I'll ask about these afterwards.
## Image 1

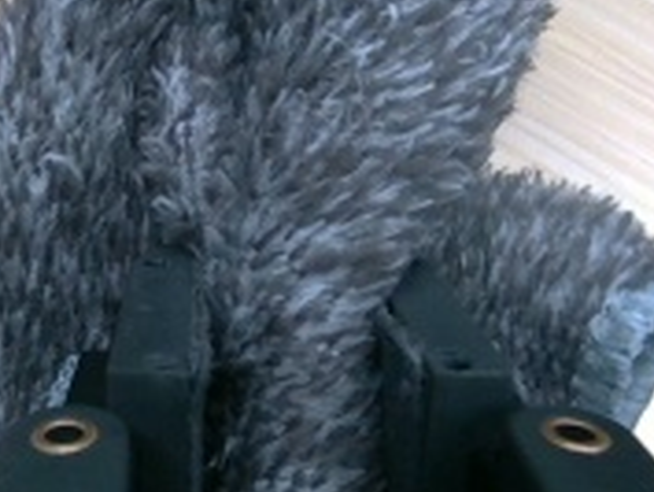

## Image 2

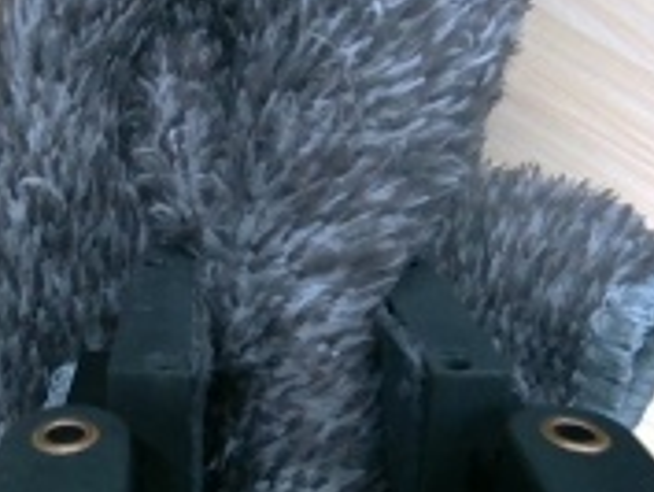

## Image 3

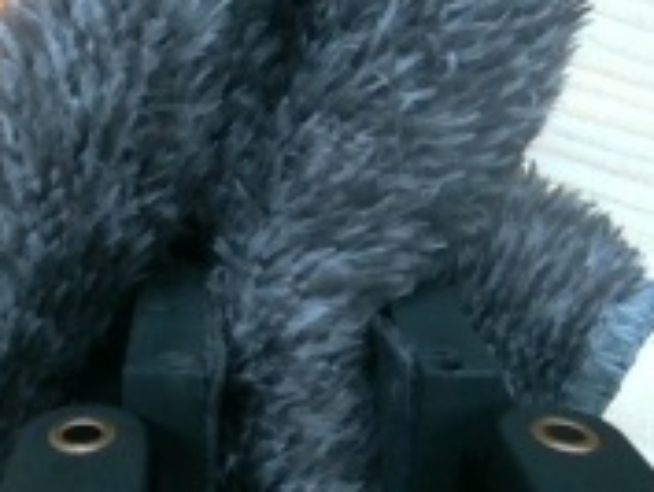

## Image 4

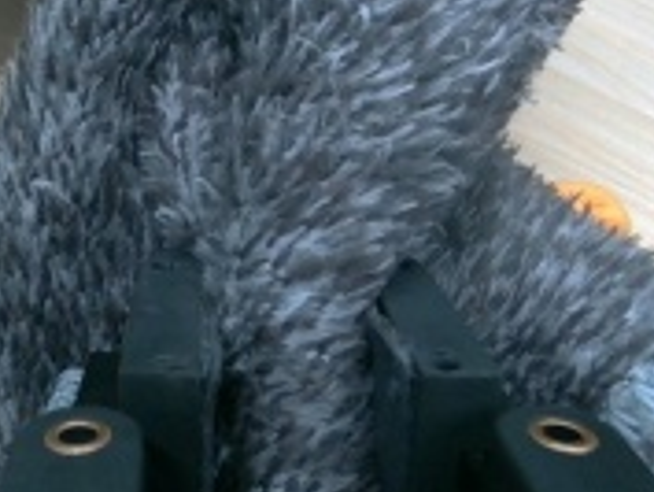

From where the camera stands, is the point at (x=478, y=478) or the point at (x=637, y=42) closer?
I'd say the point at (x=478, y=478).
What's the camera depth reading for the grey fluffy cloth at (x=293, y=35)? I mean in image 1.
The camera is 8.9 centimeters from the grey fluffy cloth at (x=293, y=35).
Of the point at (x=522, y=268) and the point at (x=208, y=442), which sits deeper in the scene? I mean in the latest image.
The point at (x=522, y=268), by depth.
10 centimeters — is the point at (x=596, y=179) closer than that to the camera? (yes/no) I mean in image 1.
No.
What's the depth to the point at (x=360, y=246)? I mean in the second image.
Roughly 8.7 centimeters from the viewpoint.
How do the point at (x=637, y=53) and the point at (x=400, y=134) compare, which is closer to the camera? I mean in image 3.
The point at (x=400, y=134), it seems.
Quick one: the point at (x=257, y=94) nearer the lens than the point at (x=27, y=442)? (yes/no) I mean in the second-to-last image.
No.
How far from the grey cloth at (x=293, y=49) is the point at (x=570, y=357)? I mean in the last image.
I'd say 5.0 centimeters.
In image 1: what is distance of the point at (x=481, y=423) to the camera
7.8 centimeters.
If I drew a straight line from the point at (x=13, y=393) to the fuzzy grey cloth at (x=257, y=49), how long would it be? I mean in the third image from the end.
Roughly 4.6 centimeters.
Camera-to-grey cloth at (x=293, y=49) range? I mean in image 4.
Roughly 8.7 centimeters.
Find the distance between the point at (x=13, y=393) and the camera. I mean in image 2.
8.3 centimeters or so.
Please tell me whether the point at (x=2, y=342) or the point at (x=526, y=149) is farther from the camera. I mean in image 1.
I'd go with the point at (x=526, y=149).
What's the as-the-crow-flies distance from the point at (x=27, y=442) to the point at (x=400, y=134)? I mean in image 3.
The distance is about 4.8 centimeters.
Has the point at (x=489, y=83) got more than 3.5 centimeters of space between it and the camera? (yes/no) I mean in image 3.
Yes.
